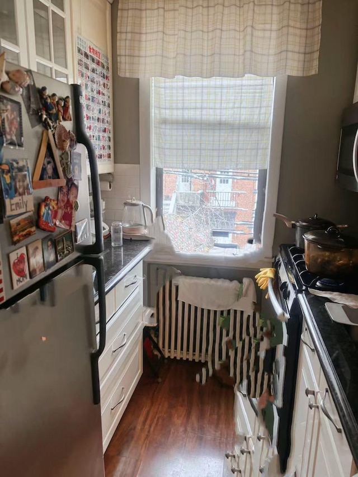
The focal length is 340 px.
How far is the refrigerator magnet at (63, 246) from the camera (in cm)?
96.3
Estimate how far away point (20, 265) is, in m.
0.768
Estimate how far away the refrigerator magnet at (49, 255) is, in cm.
88.9
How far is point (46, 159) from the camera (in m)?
0.855
